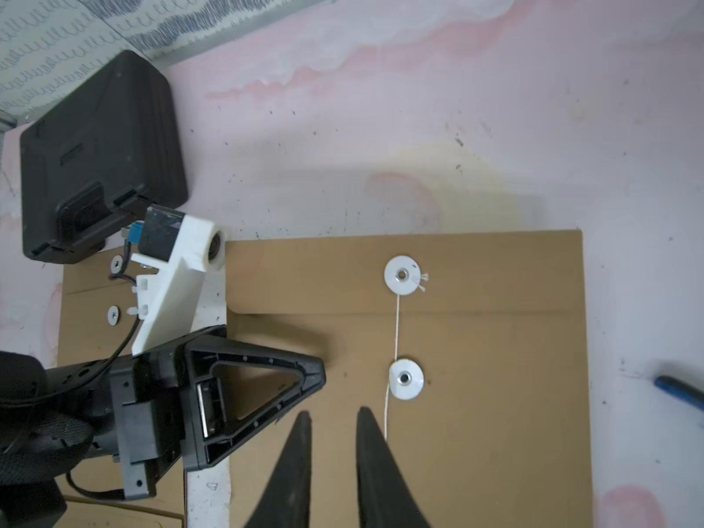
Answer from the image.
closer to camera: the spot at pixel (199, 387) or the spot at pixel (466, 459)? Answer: the spot at pixel (199, 387)
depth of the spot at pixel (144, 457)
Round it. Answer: ~14 cm
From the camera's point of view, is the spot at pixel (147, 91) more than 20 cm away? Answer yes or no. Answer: yes
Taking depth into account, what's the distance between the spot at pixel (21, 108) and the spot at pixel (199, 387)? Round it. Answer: ~73 cm
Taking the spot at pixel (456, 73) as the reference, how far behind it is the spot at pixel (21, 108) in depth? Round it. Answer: ~22 cm
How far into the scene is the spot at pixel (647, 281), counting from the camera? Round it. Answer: ~23 cm
